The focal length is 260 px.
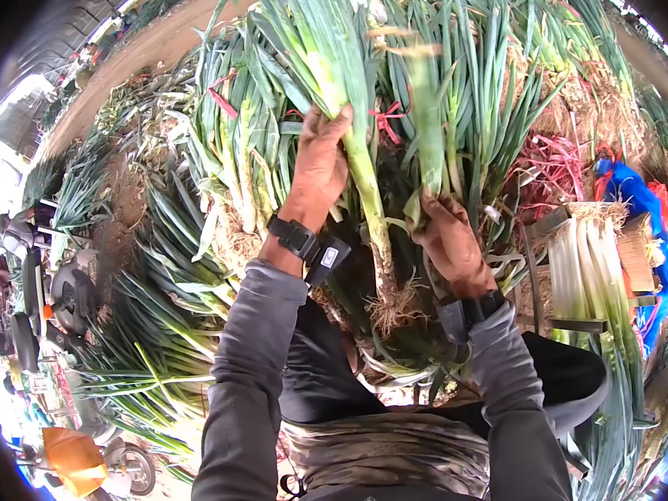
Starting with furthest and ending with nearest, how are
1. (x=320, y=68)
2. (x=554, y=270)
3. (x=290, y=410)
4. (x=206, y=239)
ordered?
1. (x=206, y=239)
2. (x=554, y=270)
3. (x=290, y=410)
4. (x=320, y=68)

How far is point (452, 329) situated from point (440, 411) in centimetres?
31.3

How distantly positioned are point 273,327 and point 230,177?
1.615 ft

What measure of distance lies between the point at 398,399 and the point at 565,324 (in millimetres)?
538

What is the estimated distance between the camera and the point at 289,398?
0.357 m

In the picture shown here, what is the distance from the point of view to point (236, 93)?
599 mm

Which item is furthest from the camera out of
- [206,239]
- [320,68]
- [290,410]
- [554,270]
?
[206,239]

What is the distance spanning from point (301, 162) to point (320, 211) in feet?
0.223

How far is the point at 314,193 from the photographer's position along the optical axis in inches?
12.48

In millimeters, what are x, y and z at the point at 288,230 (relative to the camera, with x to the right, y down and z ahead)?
(-56, -24, 311)

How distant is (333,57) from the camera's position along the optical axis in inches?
10.46

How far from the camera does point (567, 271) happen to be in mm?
429

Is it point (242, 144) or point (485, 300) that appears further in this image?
point (242, 144)

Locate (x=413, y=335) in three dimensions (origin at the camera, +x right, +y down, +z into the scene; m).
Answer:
(0.213, 0.229, 0.641)

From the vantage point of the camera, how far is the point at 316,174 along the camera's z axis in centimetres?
30.9

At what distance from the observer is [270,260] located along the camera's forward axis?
1.017ft

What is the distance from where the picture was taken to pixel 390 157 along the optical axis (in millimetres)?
814

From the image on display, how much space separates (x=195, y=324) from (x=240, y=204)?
508 millimetres

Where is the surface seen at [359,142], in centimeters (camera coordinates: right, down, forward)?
(3.4, -15.0, 33.2)

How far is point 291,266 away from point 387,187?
54.2 centimetres

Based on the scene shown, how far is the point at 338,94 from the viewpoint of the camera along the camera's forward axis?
11.78 inches

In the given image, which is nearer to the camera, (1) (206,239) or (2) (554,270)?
(2) (554,270)

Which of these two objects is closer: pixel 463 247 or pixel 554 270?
pixel 463 247
